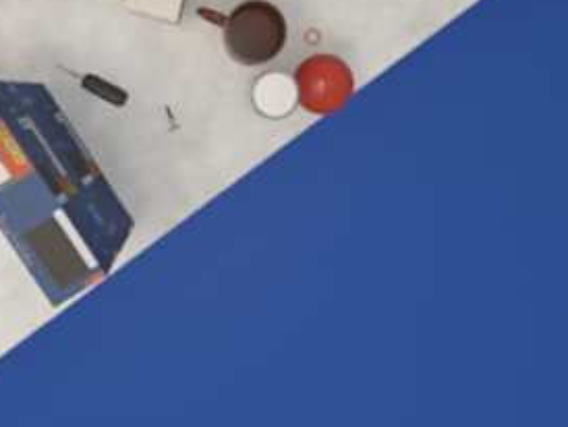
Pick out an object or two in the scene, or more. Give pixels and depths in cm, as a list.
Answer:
- box (34, 181): 63.4 cm

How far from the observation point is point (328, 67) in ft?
2.773

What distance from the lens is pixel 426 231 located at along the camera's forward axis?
1809mm

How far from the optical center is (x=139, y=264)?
174.9 cm

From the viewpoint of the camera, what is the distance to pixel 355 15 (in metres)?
0.902

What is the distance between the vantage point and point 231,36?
886 millimetres

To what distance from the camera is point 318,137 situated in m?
1.744

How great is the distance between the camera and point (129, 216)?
2.966 feet
